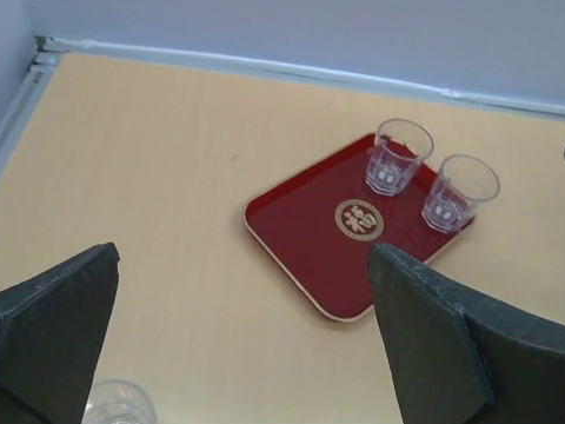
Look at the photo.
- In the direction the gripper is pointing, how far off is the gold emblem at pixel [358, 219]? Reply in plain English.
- Counting only the direction the gripper points, the gold emblem at pixel [358, 219] is ahead of the jaw tips by 22.8cm.
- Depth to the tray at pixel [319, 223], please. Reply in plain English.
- The camera depth at the tray at pixel [319, 223] is 50.5cm.
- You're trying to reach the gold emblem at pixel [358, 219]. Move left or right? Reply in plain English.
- Horizontally, the gold emblem at pixel [358, 219] is offset from the gripper to the right.
